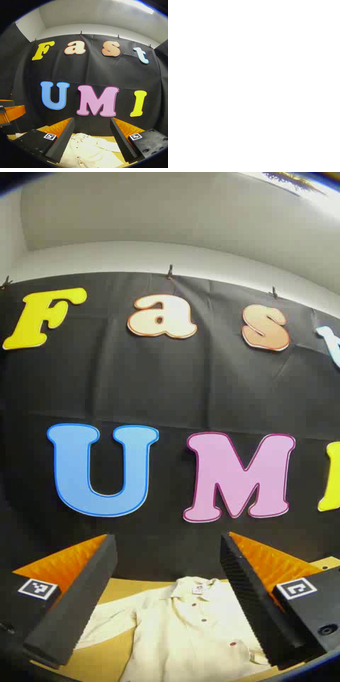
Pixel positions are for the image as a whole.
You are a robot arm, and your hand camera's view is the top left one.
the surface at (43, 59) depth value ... 72 centimeters
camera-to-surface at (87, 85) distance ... 65 centimeters
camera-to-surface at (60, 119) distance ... 67 centimeters
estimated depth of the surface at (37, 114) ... 67 centimeters
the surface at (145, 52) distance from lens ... 67 centimeters
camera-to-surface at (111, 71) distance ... 66 centimeters
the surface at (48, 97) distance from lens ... 68 centimeters
